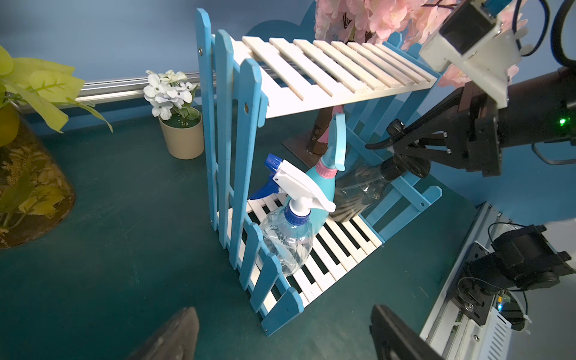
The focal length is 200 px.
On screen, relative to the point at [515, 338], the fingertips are higher.
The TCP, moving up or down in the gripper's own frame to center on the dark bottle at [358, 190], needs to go 3 in down.
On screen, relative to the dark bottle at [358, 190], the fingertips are lower.
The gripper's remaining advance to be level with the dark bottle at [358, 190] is 10 in.
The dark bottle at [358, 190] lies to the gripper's right.
